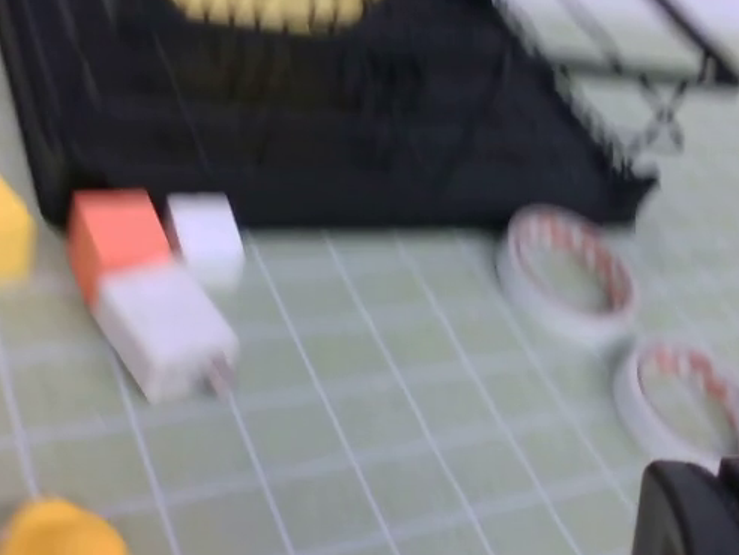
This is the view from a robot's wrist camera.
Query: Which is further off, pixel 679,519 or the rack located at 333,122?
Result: The rack located at 333,122
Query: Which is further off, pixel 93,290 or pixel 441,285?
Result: Pixel 441,285
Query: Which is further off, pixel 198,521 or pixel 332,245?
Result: Pixel 332,245
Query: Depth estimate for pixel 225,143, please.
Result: Roughly 55.8 cm
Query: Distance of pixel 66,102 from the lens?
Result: Roughly 50.0 cm
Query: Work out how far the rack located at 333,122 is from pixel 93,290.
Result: Roughly 24.2 cm
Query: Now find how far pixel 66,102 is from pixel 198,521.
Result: Roughly 24.6 cm
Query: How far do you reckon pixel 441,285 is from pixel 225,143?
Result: Roughly 15.9 cm
